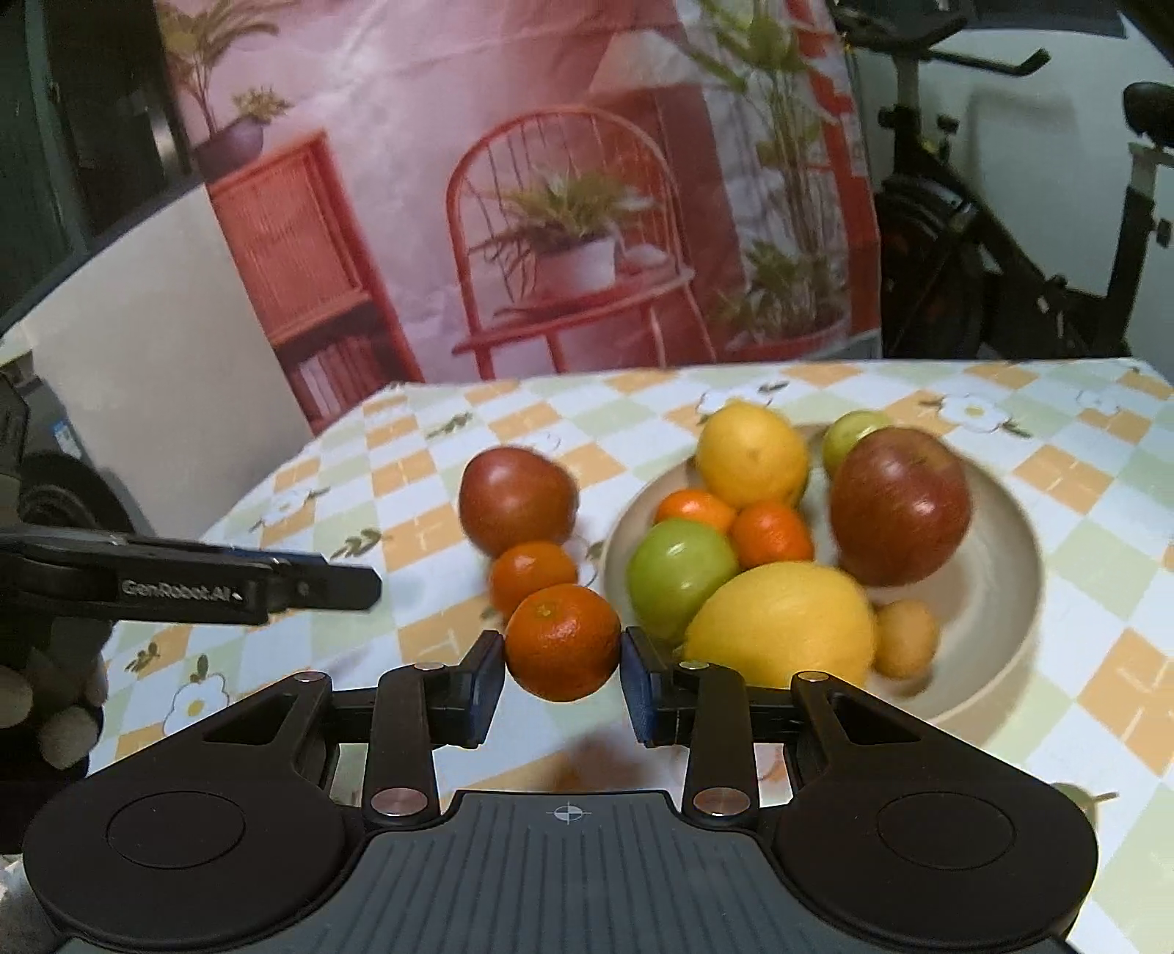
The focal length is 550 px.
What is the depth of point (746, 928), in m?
0.04
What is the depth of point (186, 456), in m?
1.07
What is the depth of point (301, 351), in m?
0.79
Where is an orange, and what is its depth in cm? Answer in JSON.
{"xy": [564, 630], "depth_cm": 13.3}
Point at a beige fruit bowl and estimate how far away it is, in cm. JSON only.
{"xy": [984, 597], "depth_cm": 17.7}
